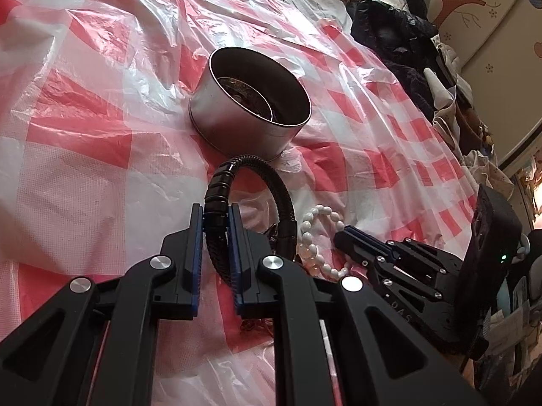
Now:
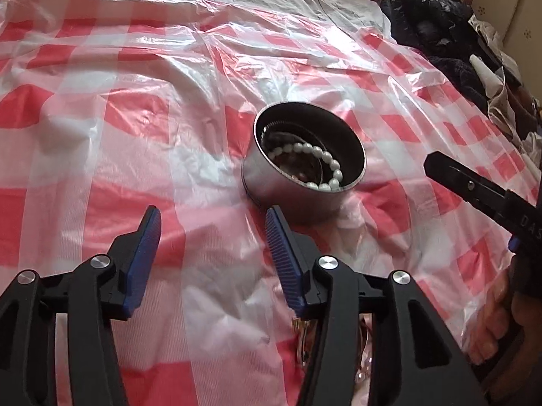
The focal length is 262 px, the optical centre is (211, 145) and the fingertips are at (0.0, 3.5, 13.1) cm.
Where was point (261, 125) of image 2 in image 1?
[215, 61]
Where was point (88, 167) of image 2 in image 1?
[48, 59]
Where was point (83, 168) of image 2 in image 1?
[43, 58]
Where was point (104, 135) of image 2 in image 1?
[66, 41]
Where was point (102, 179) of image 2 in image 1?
[58, 73]
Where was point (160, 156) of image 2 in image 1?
[115, 71]
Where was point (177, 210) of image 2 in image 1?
[125, 117]
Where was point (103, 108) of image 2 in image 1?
[69, 19]
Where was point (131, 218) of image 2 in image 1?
[81, 111]
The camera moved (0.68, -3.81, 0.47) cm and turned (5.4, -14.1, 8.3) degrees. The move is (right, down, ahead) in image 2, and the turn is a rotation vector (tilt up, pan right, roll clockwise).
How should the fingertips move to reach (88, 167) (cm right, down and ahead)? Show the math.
In image 1: (48, 59)
Lens distortion: too large to triangulate
Estimated depth ~ 14.5 cm
Right of the camera ~ -7.4 cm
Down from the camera ~ 1.3 cm
From the fingertips = (right, down, depth) - fingertips = (-7.4, 1.3, 14.5) - (0.0, 3.5, 13.1) = (-7.4, -2.2, 1.4) cm
Between the fingers? no
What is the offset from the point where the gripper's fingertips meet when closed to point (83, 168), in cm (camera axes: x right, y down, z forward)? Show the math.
In image 1: (43, 58)
Lens distortion: too large to triangulate
Estimated depth ~ 14.4 cm
Right of the camera ~ -7.7 cm
Down from the camera ~ 1.4 cm
From the fingertips = (right, down, depth) - fingertips = (-7.7, 1.4, 14.4) - (0.0, 3.5, 13.1) = (-7.7, -2.1, 1.3) cm
Between the fingers? no
